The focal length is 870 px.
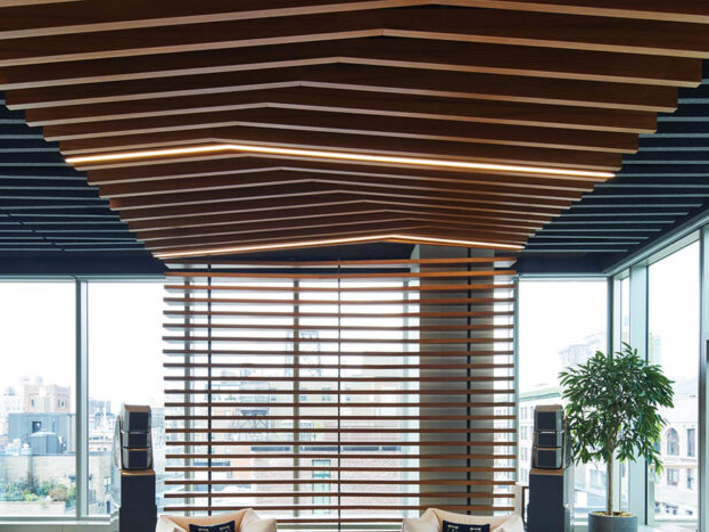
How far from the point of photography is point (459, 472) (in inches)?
354

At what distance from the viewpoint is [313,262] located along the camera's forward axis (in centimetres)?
895

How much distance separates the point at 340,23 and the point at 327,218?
4015mm

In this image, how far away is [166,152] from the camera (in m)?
5.37

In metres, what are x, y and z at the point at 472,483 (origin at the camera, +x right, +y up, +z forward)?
(1.18, -2.16, 8.58)

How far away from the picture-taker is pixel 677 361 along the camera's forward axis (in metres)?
9.34

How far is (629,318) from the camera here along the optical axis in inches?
420

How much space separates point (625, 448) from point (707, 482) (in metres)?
0.87

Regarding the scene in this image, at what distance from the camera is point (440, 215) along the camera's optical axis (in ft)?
24.6

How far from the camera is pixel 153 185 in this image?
20.4 feet

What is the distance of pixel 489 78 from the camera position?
4.58 meters

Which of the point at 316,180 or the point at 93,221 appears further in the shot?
the point at 93,221

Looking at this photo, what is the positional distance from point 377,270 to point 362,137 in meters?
5.23

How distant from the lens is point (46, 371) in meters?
10.9

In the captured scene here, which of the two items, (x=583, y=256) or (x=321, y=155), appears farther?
(x=583, y=256)

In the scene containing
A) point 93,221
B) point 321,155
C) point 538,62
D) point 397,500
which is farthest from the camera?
point 397,500

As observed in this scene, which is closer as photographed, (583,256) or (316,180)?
(316,180)

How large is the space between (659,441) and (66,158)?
6620mm

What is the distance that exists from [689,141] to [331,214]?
2.89m

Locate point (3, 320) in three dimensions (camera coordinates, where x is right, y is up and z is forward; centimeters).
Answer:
(-448, -70, 1100)

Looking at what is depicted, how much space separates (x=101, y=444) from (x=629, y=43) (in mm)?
8882

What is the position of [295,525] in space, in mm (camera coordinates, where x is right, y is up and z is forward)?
(-614, -2692, 8888)

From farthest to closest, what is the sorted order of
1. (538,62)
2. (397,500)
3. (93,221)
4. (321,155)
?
(397,500) → (93,221) → (321,155) → (538,62)
